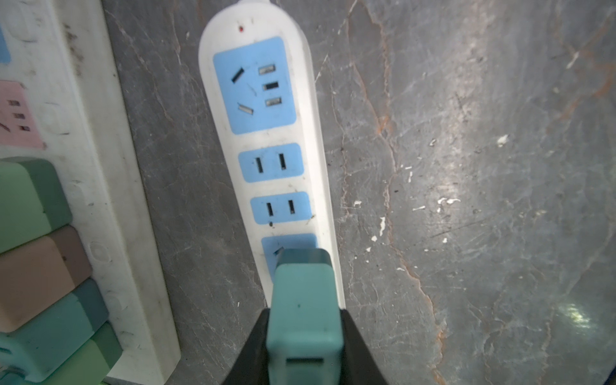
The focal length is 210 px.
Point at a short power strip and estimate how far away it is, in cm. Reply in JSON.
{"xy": [255, 62], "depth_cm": 9.5}
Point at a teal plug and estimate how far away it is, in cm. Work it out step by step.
Position in the image: (304, 342)
Edges: (269, 316), (340, 316)
Span in the image = 340 - 269 = 71 px
Real span ≈ 2.5 cm
Distance = focal length * real span / span in the image = 210 * 2.5 / 71 = 7.4 cm
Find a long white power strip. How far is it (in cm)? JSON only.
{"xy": [58, 74], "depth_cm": 11.0}
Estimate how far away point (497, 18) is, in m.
0.100
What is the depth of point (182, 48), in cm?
12.4
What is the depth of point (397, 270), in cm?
15.6
